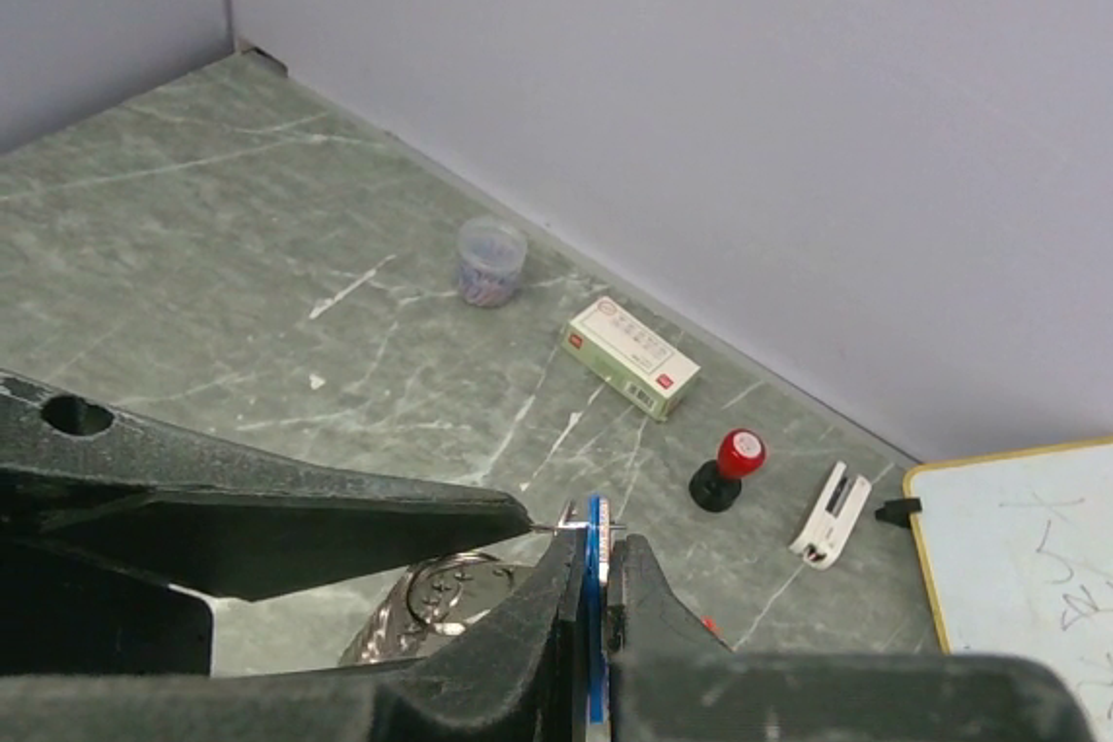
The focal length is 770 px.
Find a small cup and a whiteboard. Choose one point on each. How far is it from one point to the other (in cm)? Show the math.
Small cup: pixel (491, 244), depth ≈ 66.0 cm
Whiteboard: pixel (1061, 556), depth ≈ 62.6 cm
Difference in the image plane ≈ 54.4 cm
Depth difference = 66.0 - 62.6 = 3.4 cm
Straight-line distance = sqrt(difference in the image plane^2 + depth difference^2) = sqrt(54.4^2 + 3.4^2) = 54.5 cm
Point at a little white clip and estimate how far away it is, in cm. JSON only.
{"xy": [831, 517], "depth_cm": 64.6}
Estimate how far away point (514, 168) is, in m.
0.751
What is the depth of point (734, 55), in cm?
58.5
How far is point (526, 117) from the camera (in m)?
0.706
